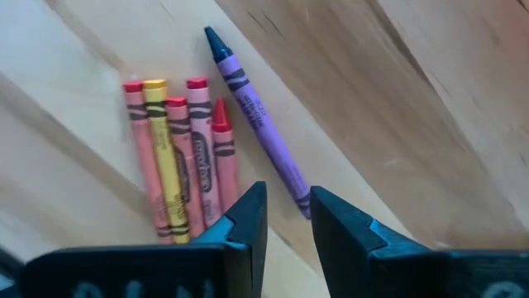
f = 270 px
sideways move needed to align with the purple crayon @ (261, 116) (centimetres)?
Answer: That's 1.4 centimetres to the left.
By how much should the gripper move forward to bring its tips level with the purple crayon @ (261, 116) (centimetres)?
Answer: About 1.2 centimetres along the axis.
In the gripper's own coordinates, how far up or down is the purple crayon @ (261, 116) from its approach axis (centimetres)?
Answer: Move the gripper 3.0 centimetres up.
